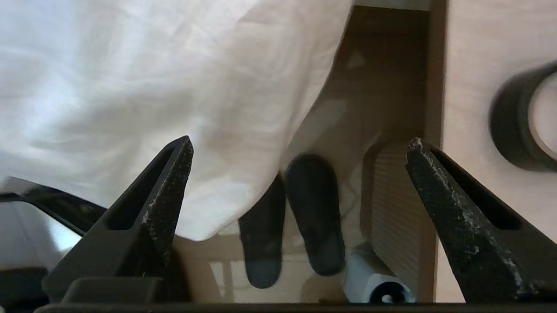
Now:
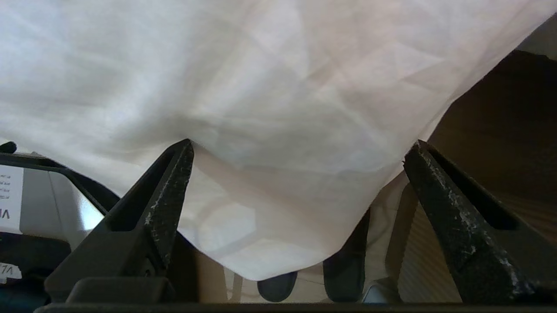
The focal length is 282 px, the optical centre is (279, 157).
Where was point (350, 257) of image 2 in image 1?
[328, 230]
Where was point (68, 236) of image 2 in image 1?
[44, 260]
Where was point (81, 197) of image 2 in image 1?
[51, 221]
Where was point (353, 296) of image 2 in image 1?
[338, 266]
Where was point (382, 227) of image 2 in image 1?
[351, 196]
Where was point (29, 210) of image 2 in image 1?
out of view
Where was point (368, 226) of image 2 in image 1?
[338, 201]
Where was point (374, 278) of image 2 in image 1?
[353, 246]
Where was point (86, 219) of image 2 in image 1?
[61, 241]
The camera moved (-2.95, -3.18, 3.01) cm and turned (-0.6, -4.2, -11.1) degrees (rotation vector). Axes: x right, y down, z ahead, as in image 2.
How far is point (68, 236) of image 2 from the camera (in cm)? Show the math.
Same point in image 1: (44, 260)
Lens distortion: small
With the camera's turn undone = (44, 260) rotated by (0.6, 4.2, 11.1) degrees = (64, 209)
Parallax in y = 209 - 236 = -27 px
Pixels from centre = 209 - 157 = 52 px
Depth = (focal length * move down - pixels from centre * move ahead) / parallax = (282 * (-3.18) - 52 * 3.01) / (-27) = (-896.76 - 156.52) / (-27) = -1053.28 / (-27) = 39.0 cm
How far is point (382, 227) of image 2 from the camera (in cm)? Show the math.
Same point in image 1: (351, 196)
Lens distortion: small
With the camera's turn undone = (351, 196) rotated by (0.6, 4.2, 11.1) degrees = (364, 209)
Parallax in x = 364 - 382 = -18 px
Pixels from centre = 364 - 279 = 85 px
Depth = (focal length * move right - pixels from centre * move ahead) / parallax = (282 * (-2.95) - 85 * 3.01) / (-18) = (-831.9 - 255.85) / (-18) = -1087.75 / (-18) = 60.4 cm
